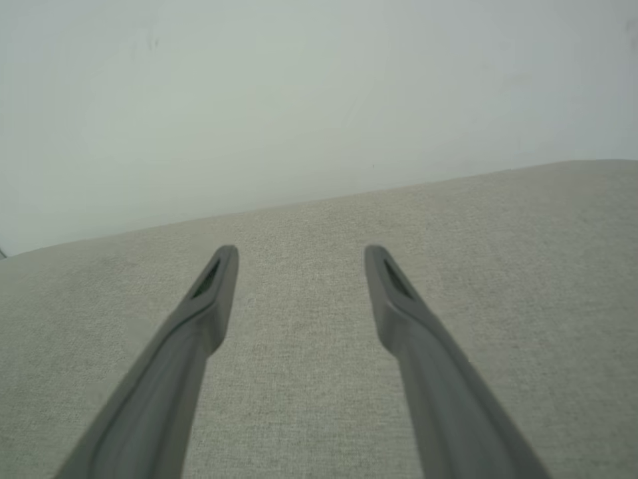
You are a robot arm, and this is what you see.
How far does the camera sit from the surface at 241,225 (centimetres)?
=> Roughly 43.6 centimeters
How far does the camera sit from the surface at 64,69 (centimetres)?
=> Roughly 52.1 centimeters
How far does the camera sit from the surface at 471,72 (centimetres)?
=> Roughly 50.3 centimeters
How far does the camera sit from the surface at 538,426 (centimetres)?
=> Roughly 18.4 centimeters
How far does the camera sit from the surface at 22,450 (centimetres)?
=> Roughly 22.2 centimeters
